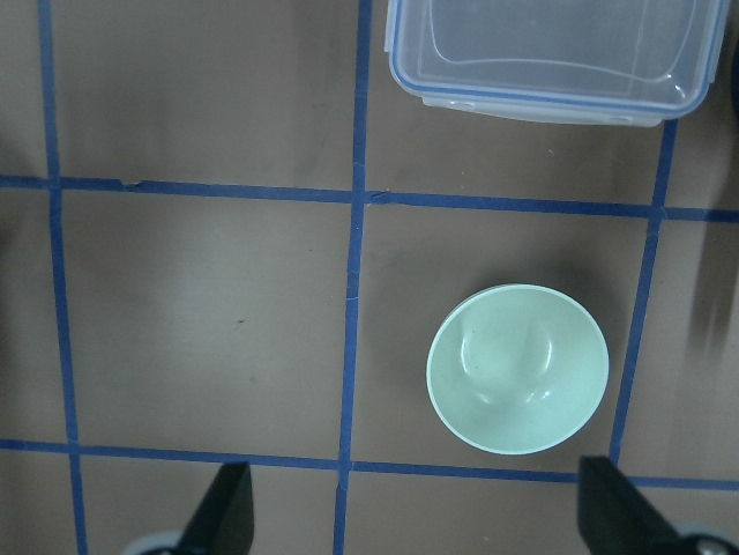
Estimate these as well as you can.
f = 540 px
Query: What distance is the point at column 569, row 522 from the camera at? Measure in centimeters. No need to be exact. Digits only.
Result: 49
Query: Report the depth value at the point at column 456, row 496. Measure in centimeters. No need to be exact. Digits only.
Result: 49
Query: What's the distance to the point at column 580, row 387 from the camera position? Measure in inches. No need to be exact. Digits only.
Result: 16
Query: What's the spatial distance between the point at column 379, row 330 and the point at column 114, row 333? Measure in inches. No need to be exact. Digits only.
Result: 9
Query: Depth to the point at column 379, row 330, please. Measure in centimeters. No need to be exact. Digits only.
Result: 45
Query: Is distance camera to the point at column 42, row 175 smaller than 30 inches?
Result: Yes.
